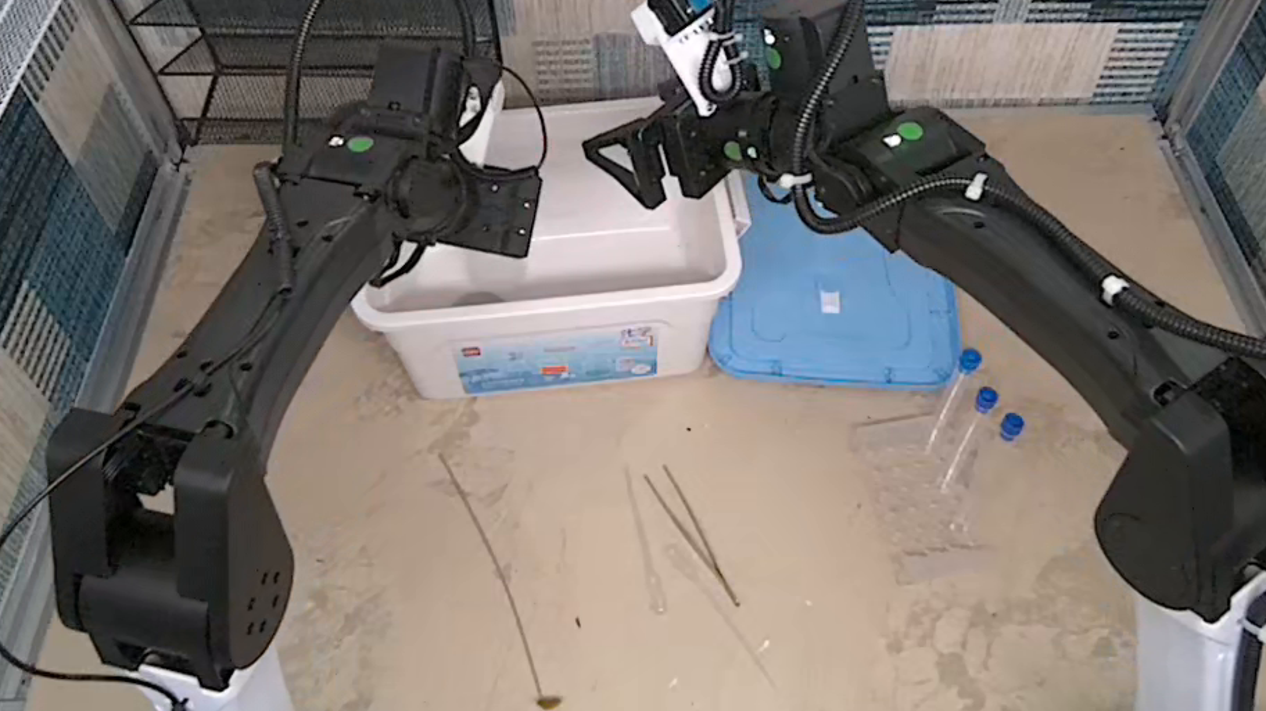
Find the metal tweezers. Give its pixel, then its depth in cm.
(707, 555), 90.1 cm
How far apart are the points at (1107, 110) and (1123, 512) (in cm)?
85.0
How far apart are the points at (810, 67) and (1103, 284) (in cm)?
22.2
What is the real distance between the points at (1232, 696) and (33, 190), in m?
1.028
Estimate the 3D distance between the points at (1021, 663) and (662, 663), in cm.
28.9
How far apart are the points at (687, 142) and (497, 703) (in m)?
0.465
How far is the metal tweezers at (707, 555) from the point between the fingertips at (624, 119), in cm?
37.9
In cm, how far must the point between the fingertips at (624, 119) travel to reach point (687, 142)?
10.9
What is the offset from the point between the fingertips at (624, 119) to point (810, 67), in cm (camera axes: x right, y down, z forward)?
11.9, -1.7, -16.8
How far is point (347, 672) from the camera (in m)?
0.840
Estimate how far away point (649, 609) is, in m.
0.873
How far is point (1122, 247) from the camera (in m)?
1.133
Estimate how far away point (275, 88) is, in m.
1.225
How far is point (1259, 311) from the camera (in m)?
1.126
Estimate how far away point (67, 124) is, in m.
1.051
